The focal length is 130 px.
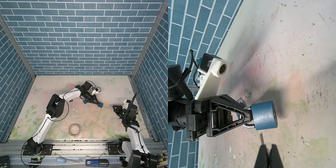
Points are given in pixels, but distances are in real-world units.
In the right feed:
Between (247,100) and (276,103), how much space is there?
121 millimetres

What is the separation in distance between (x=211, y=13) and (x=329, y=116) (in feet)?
1.801

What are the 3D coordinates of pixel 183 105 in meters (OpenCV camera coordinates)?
(-0.128, 0.038, 0.261)

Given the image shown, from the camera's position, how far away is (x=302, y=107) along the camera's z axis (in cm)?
20.0

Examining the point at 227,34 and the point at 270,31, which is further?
the point at 227,34

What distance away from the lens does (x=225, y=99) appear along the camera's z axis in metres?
0.252

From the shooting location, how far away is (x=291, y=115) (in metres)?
0.219

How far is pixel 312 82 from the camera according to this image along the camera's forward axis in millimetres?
190

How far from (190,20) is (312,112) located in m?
0.573

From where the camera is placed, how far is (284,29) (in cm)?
25.8

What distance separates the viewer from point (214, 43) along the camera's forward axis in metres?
0.672

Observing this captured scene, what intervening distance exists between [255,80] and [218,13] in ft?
1.167

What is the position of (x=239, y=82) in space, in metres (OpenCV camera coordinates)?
(-0.036, -0.004, 0.422)

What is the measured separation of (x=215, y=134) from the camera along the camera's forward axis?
236mm

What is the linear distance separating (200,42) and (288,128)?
1.953 feet

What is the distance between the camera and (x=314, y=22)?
0.196 m

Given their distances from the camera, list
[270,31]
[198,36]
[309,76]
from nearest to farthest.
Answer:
1. [309,76]
2. [270,31]
3. [198,36]

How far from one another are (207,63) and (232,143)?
0.270 metres

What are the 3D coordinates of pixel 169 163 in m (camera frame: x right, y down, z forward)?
(-0.445, 0.403, 0.767)

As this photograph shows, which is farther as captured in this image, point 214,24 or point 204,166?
point 204,166

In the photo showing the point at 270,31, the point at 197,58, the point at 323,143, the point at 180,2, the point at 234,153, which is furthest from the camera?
the point at 197,58

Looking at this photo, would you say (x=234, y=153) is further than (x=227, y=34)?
No

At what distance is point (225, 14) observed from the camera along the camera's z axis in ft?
1.762
